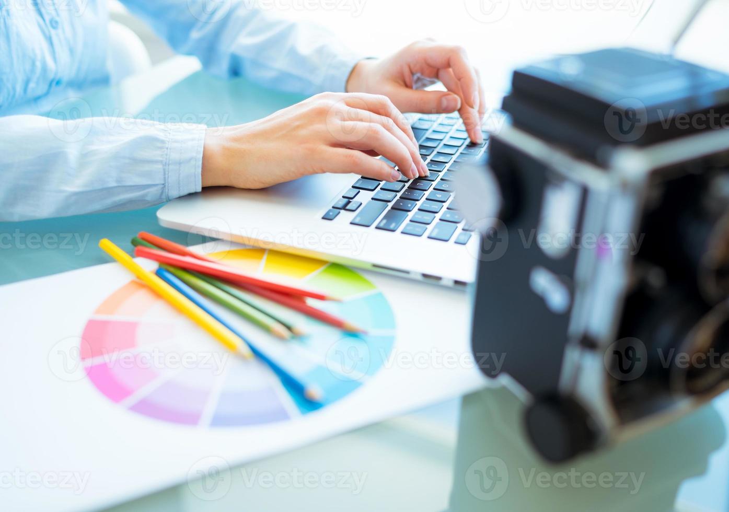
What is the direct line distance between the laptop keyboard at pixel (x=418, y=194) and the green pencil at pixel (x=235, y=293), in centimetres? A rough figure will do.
about 19 centimetres
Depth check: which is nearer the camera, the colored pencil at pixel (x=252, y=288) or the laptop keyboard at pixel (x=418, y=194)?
the colored pencil
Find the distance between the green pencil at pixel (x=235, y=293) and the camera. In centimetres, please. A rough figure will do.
about 65 centimetres
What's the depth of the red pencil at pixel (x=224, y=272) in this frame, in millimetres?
about 661 millimetres
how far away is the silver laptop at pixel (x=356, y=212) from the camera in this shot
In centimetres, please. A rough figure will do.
about 74 centimetres
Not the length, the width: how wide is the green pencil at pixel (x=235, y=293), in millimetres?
about 6 millimetres
